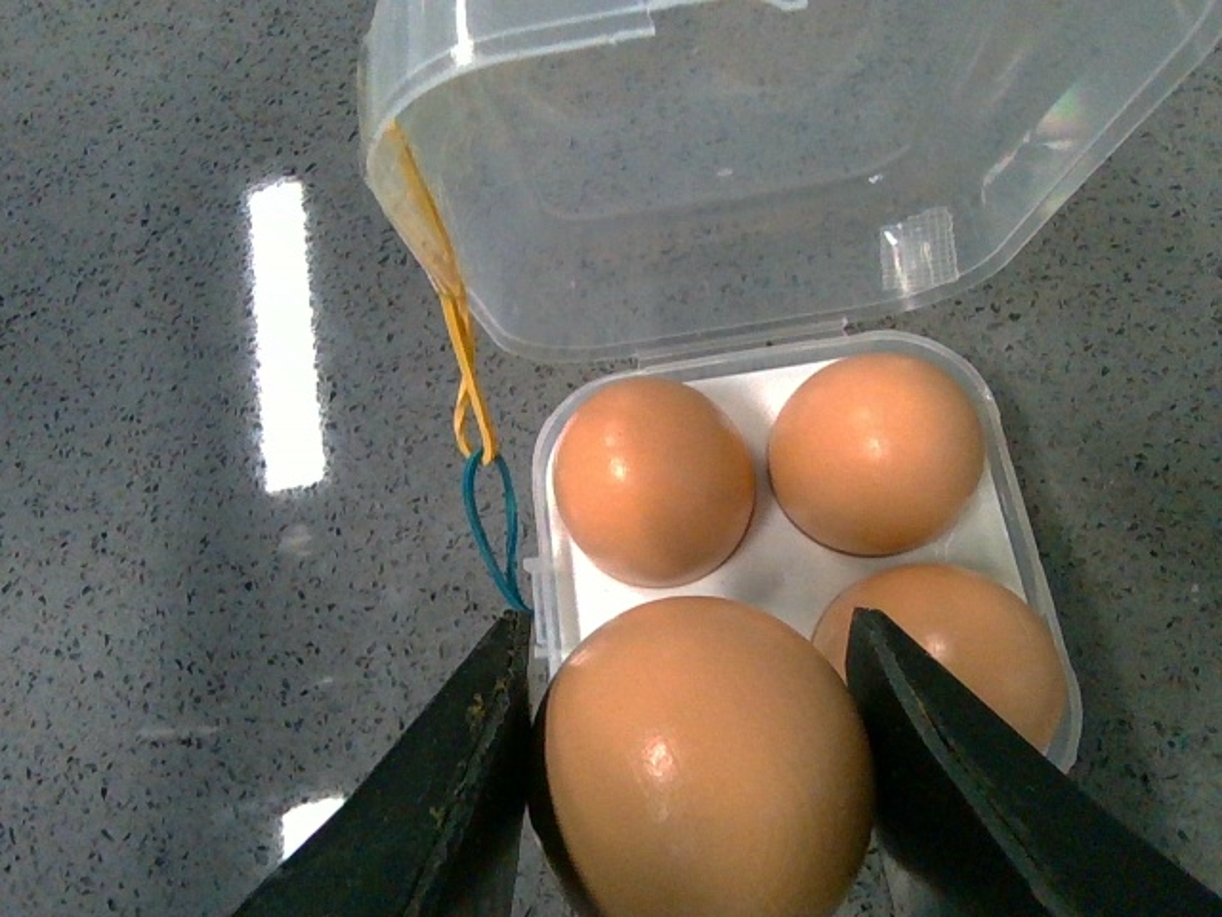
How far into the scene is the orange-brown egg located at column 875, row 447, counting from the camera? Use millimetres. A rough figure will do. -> 139
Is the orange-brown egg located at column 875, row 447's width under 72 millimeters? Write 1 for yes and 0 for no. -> 1
